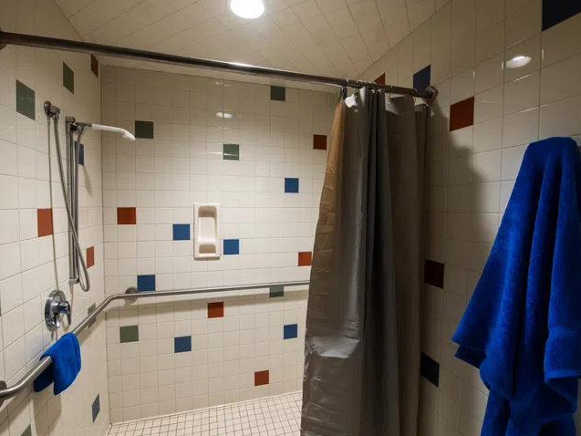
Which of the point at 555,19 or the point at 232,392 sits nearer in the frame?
the point at 555,19

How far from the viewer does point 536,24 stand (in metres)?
0.73

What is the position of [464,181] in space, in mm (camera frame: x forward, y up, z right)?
(935, 128, 598)

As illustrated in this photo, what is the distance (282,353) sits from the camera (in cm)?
172

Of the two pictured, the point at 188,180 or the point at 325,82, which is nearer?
the point at 325,82

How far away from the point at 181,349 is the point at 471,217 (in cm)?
161

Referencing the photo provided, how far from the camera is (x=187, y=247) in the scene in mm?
1512

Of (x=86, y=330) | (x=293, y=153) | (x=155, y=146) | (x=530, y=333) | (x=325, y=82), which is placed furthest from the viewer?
(x=293, y=153)

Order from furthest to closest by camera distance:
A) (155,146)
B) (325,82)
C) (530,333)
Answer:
(155,146) → (325,82) → (530,333)

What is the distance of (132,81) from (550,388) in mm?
2014

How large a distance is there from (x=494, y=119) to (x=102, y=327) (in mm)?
1961

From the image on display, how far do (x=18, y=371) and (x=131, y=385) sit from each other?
0.90 metres

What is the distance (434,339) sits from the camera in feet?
3.37

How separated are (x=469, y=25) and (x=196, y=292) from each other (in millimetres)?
1681

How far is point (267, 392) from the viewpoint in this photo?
170 centimetres

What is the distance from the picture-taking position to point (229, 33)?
45.7 inches

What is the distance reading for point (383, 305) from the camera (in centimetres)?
96

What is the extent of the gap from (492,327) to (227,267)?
1271 mm

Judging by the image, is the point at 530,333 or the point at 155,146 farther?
the point at 155,146

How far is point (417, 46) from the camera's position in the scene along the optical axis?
1.12 m

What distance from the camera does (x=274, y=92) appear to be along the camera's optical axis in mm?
1641

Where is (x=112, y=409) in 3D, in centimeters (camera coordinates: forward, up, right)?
(144, -110, -103)

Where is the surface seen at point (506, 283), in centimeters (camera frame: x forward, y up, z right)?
(67, -16, 53)
